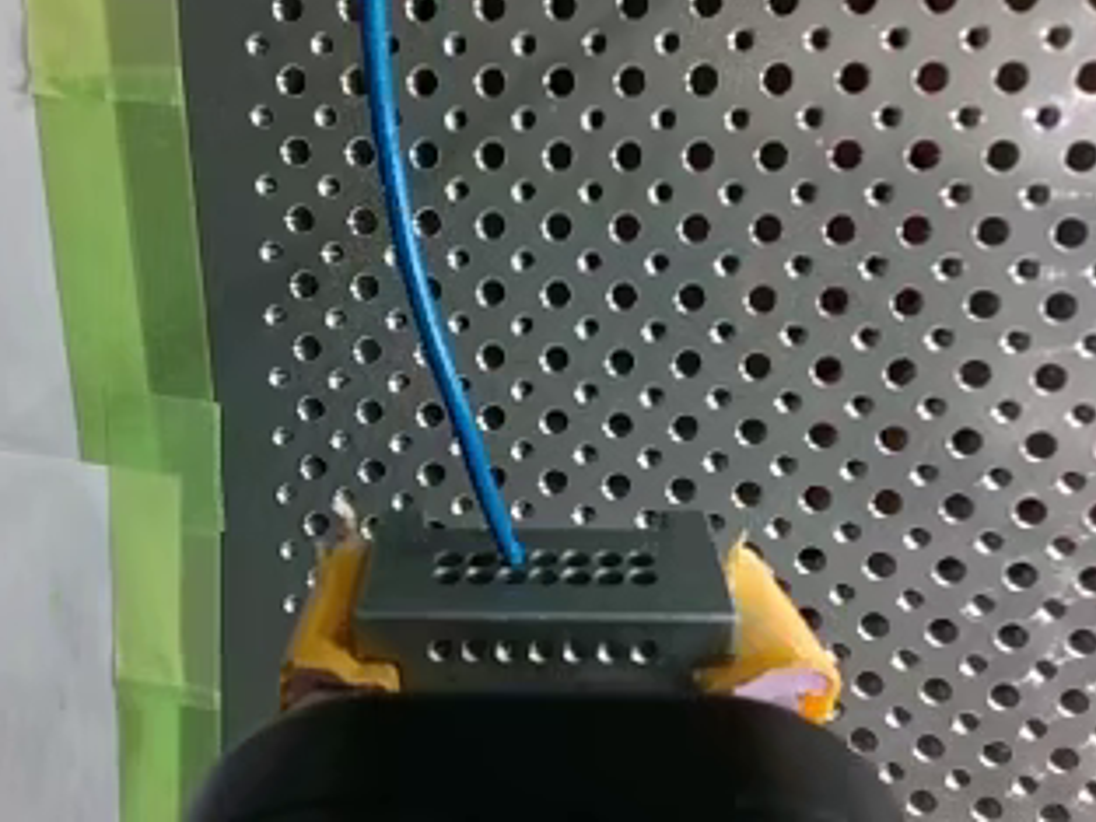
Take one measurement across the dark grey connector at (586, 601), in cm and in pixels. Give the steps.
Actual size: about 4.0 cm
Endpoints: (358, 601), (733, 601)
Size in pixels = 733 - 358 = 375 px
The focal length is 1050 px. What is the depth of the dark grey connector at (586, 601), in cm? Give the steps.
Depth = focal length * actual size / size in pixels = 1050 * 4.0 / 375 = 11.2 cm
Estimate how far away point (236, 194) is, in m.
0.326
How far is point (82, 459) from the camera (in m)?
0.362
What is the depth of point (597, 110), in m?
0.300
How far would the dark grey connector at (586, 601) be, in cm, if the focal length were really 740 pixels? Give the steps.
Depth = focal length * actual size / size in pixels = 740 * 4.0 / 375 = 7.9 cm
